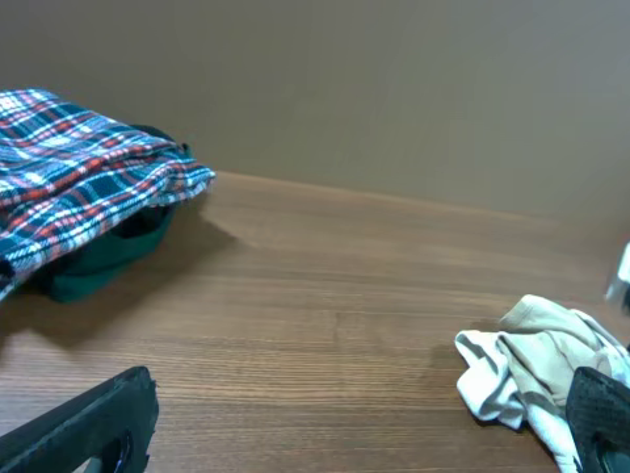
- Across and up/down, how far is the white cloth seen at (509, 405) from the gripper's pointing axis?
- right by 0.106 meters and down by 0.175 meters
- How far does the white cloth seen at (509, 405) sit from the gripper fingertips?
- 0.257 meters
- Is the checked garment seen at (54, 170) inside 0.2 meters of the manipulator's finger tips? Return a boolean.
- false
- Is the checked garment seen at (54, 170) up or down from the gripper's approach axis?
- down
